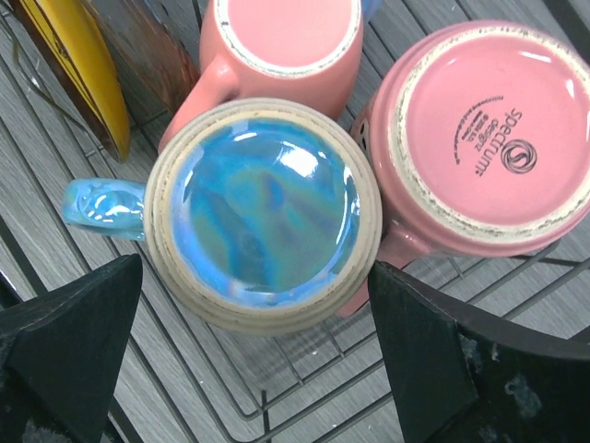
A person stands in front of the camera, facing it. Which of their hands, right or left, is farther from the salmon mug at pixel (480,131)?

right

To widen the gap between the speckled pink mug at pixel (280,45) and the salmon mug at pixel (480,131) by nudging only the salmon mug at pixel (480,131), which side of the salmon mug at pixel (480,131) do you touch, left or right, in the camera's view?

left

